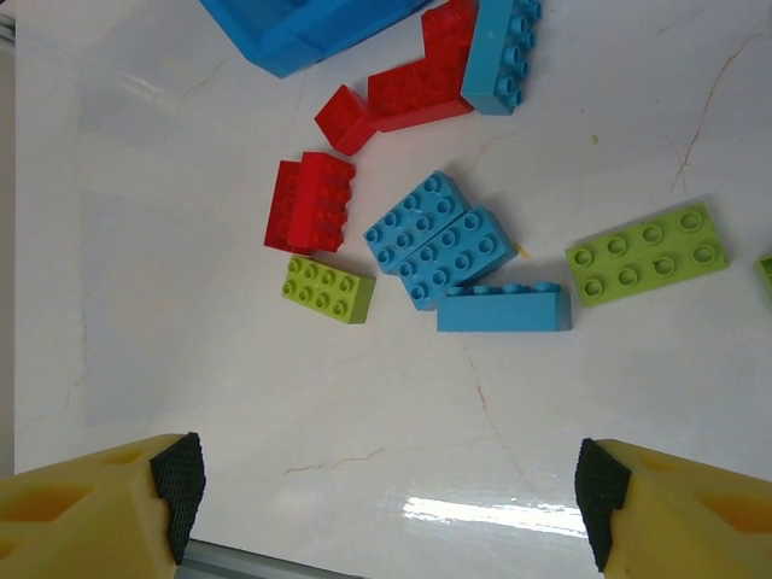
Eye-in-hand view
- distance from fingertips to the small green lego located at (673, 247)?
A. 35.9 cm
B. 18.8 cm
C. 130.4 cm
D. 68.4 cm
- B
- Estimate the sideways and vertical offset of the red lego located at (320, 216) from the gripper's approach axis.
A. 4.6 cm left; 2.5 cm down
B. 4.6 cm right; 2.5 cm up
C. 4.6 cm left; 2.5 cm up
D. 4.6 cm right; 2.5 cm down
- A
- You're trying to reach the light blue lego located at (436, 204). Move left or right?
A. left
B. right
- B
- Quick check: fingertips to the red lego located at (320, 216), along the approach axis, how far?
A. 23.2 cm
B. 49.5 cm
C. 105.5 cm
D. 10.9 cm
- A
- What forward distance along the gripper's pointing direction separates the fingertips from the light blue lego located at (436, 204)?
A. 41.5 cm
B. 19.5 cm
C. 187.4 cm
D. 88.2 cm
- B
